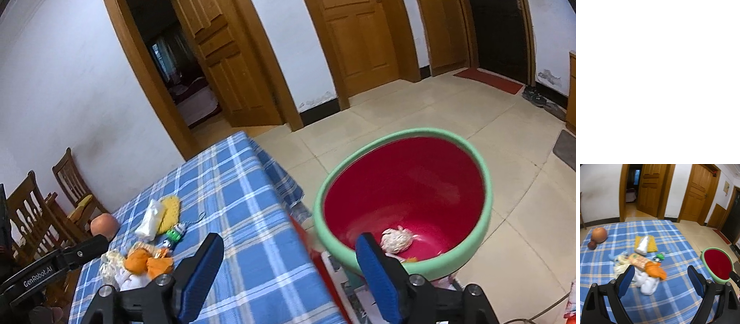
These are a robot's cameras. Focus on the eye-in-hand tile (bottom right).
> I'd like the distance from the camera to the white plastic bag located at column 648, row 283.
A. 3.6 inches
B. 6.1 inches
B. 6.1 inches
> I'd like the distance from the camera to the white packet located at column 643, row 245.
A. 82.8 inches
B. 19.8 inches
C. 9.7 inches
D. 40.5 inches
C. 9.7 inches
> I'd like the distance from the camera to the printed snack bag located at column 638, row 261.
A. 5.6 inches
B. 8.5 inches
B. 8.5 inches
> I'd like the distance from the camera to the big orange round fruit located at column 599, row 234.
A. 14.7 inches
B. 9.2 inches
B. 9.2 inches
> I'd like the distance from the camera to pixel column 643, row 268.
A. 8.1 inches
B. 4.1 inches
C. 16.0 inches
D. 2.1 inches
A. 8.1 inches
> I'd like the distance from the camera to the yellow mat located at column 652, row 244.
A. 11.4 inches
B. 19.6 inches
A. 11.4 inches
